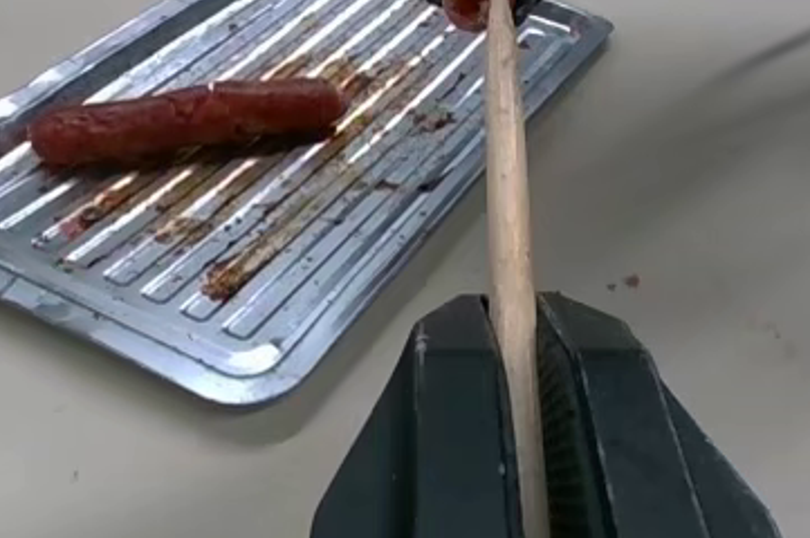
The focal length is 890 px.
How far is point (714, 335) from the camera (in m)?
0.240
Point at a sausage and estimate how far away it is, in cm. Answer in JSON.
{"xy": [227, 110], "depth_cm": 27.3}
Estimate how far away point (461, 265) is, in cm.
25.4
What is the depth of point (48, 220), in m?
0.253
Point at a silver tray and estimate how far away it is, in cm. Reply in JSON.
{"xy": [216, 272], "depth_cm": 24.0}
